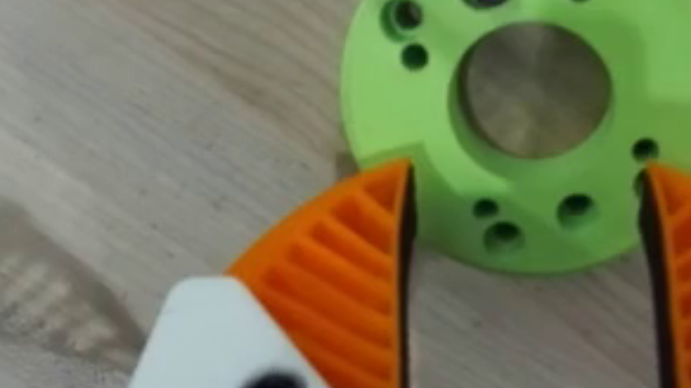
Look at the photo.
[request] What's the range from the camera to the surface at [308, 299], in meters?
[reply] It's roughly 0.17 m from the lens.
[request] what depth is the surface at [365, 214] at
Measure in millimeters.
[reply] Its depth is about 182 mm.
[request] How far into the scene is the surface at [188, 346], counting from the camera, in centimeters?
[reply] 16 cm.
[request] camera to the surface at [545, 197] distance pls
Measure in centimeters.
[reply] Roughly 19 cm from the viewpoint.
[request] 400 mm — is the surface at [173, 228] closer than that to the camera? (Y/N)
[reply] Y.
